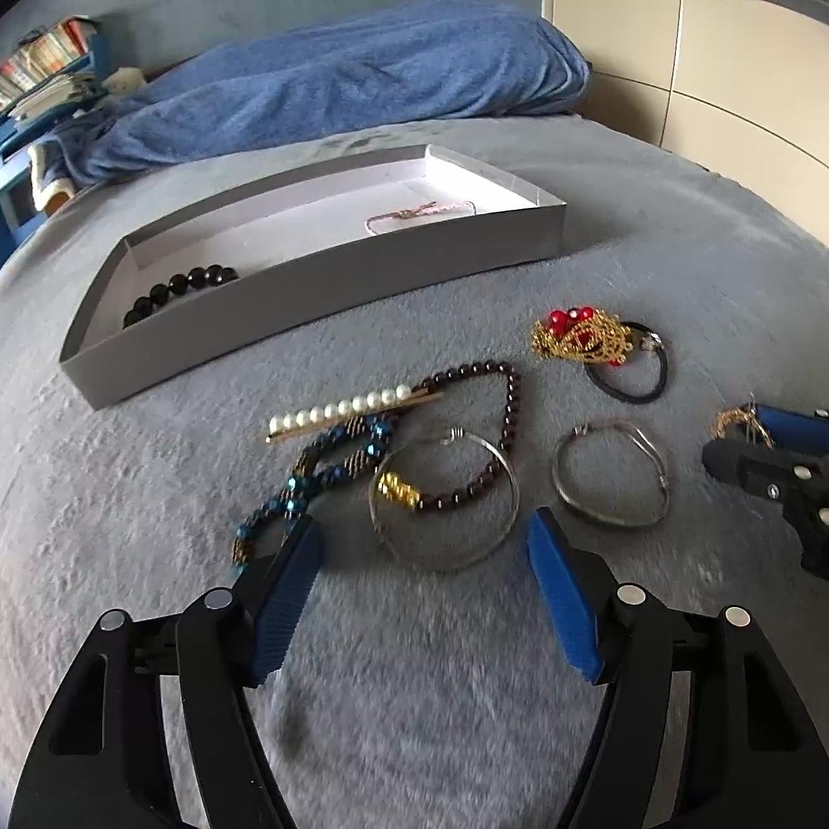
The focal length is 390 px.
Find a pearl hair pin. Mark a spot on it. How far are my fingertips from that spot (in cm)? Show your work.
Where the fingertips would meet: at (426, 524), depth: about 13.1 cm
Pearl hair pin: at (283, 427), depth: about 14.3 cm
Forward = object depth - fingertip depth = 14.3 - 13.1 = 1.2 cm
Right of the fingertips: about -5.4 cm
Down from the fingertips: about -3.3 cm
Straight-line distance = sqrt(forward^2 + right^2 + down^2) = sqrt(1.2^2 + (-5.4)^2 + (-3.3)^2) = 6.4 cm
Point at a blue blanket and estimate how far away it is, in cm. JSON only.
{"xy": [275, 104], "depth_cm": 58.5}
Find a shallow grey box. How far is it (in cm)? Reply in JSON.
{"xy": [109, 364], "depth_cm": 13.8}
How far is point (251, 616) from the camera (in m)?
0.065
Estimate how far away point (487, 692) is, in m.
0.087
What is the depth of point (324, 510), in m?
0.124
